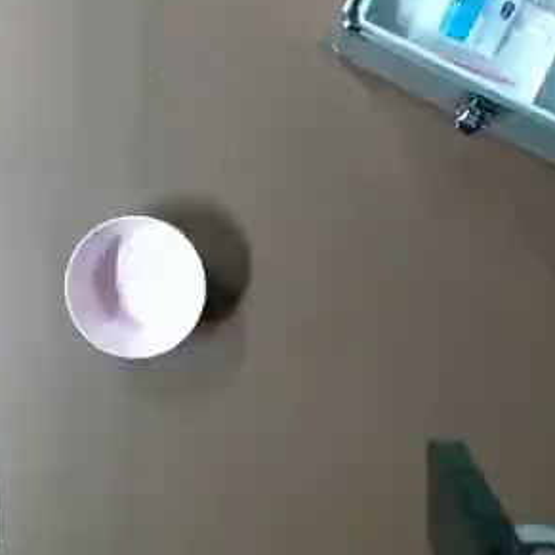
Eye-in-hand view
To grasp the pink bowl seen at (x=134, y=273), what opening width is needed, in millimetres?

120 millimetres

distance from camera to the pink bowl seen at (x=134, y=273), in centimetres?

66.4 centimetres

